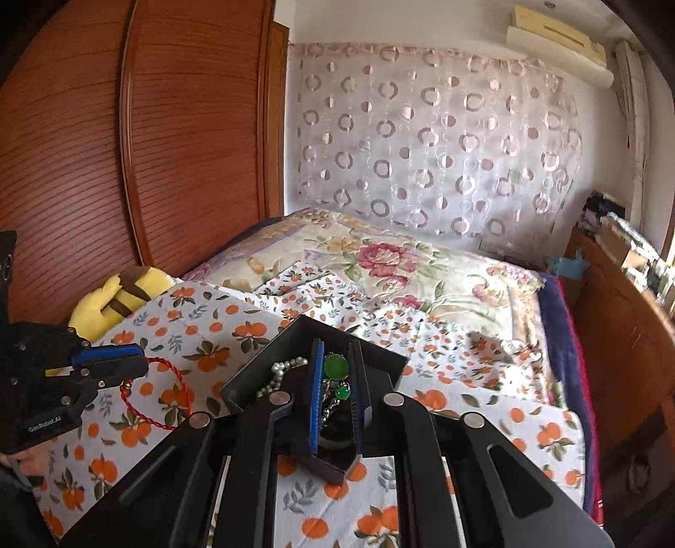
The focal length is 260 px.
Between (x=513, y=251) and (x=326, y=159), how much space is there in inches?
66.93

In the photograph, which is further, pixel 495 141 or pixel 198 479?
pixel 495 141

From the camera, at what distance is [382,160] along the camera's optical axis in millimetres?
1839

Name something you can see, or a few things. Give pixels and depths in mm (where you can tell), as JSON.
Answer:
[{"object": "box", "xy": [248, 379], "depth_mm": 229}, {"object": "wooden wardrobe", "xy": [84, 147]}, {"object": "green-stone necklace", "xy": [335, 366]}, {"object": "red cord", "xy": [168, 396]}]

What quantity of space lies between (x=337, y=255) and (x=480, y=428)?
107.7 centimetres

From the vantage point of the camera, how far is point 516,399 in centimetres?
24.2

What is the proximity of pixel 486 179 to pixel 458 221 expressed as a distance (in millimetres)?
407

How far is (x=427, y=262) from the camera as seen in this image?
3.608ft

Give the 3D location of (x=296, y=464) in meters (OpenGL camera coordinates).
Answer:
(-0.037, -0.166, -0.196)

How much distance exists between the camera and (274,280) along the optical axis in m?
0.91

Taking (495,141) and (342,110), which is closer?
(495,141)

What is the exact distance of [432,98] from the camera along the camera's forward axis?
4.692 feet

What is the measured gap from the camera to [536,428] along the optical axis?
20.3 cm

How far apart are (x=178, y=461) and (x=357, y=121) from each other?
217.0cm

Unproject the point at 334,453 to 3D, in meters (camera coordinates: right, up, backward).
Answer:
(-0.001, -0.139, -0.181)

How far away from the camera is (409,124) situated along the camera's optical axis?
63.25 inches

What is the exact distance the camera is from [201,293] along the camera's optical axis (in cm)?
40.8

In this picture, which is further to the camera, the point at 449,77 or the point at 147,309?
the point at 449,77
